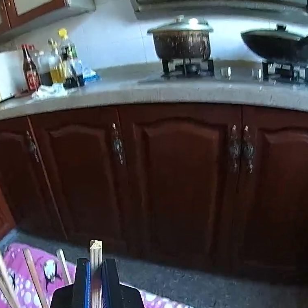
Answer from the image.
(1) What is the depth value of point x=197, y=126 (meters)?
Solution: 0.776m.
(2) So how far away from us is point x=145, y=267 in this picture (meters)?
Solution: 1.064m.
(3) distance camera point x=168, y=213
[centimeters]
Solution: 94.2cm.
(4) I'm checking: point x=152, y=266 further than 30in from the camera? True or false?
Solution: True.
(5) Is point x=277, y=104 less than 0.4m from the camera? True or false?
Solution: False.
